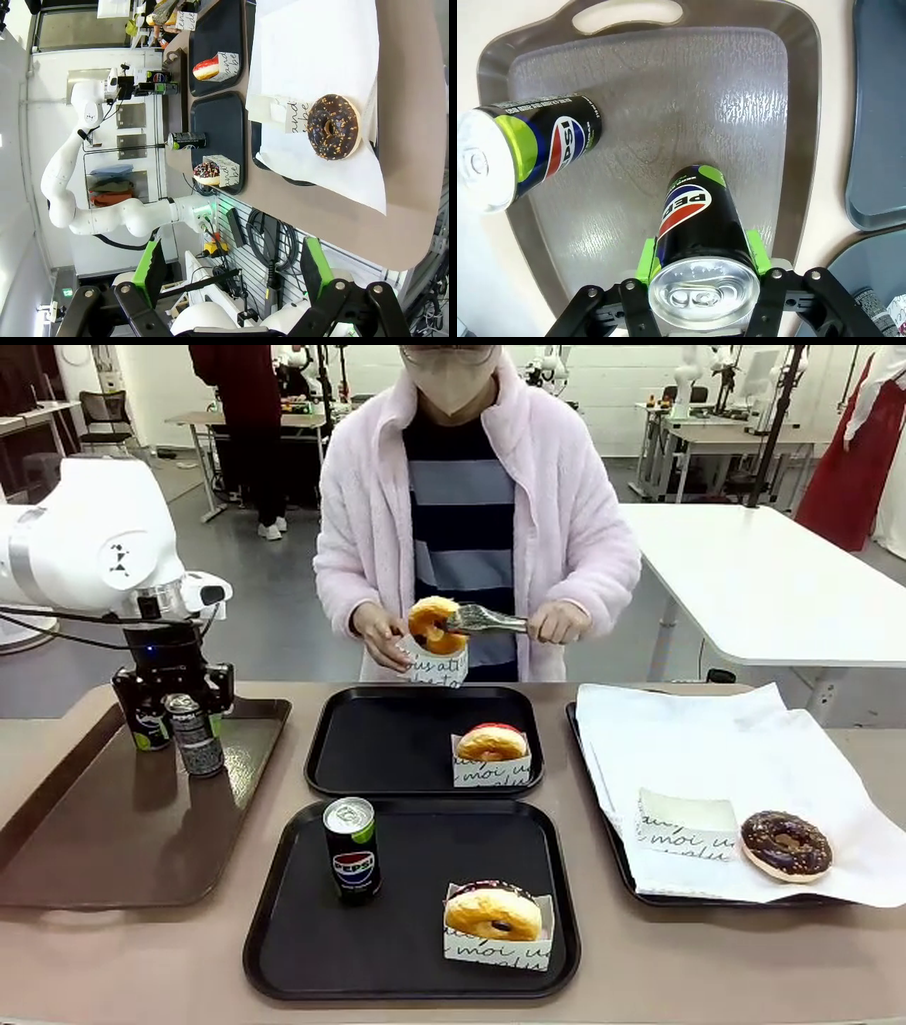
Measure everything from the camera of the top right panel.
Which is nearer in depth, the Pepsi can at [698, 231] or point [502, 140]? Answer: point [502, 140]
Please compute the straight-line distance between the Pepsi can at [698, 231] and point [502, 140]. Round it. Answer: 4 in
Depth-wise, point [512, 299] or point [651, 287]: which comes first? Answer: point [651, 287]
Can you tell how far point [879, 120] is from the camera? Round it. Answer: 7 in
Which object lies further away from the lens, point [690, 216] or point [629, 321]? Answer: point [690, 216]
